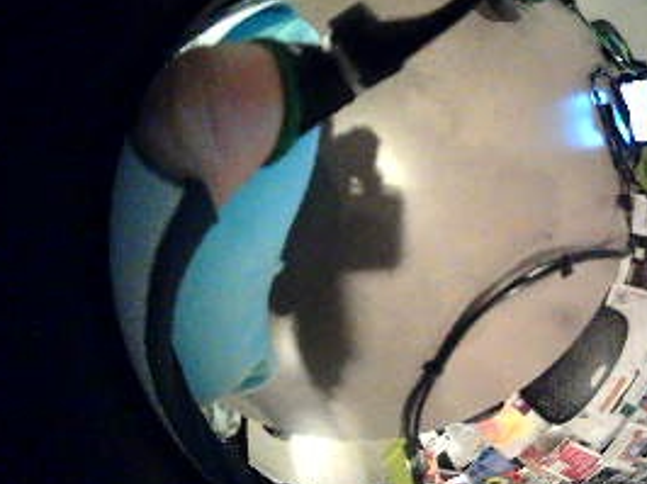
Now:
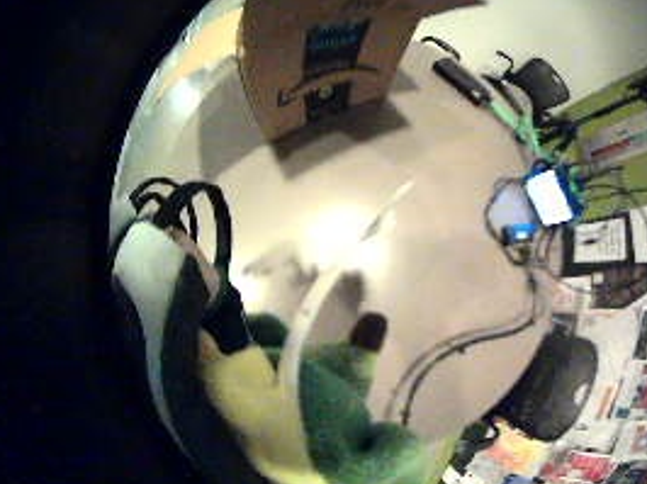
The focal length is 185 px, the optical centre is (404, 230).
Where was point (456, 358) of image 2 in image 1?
[554, 275]
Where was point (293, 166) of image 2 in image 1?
out of view
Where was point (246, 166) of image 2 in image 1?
out of view
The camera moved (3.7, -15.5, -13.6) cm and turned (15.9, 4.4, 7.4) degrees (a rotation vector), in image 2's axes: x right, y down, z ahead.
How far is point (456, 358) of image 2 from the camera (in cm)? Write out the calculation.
Same point in image 1: (554, 275)
Lens distortion: too large to triangulate
Estimated depth ≈ 25.4 cm
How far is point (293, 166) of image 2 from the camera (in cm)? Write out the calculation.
Same point in image 1: out of view, so can't triangulate
Estimated depth ≈ 22.6 cm
